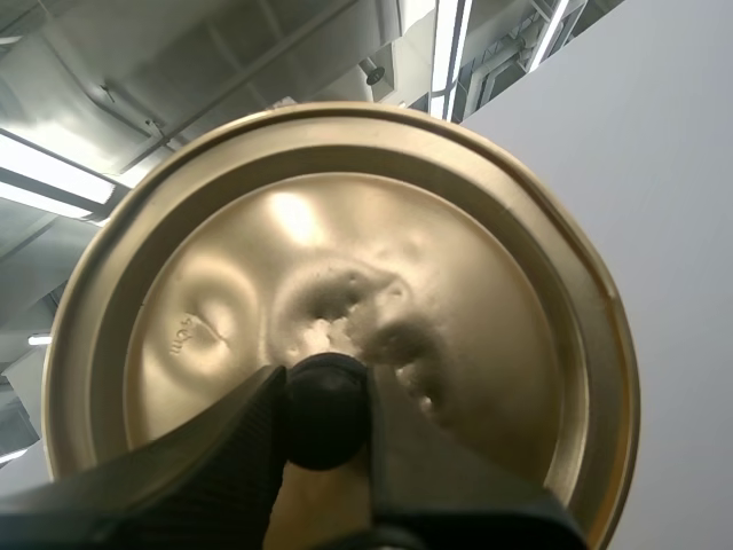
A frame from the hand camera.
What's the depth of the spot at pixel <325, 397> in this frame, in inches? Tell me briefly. Roughly 4.6 inches.
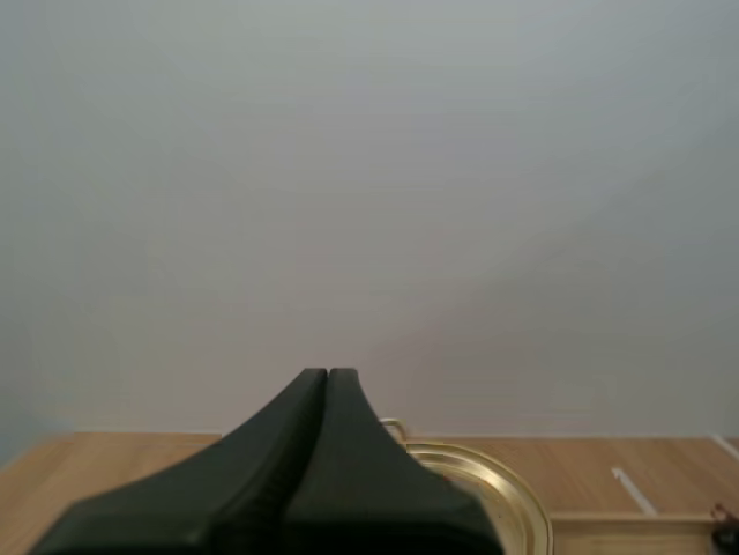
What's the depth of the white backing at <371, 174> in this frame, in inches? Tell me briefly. Roughly 18.2 inches.
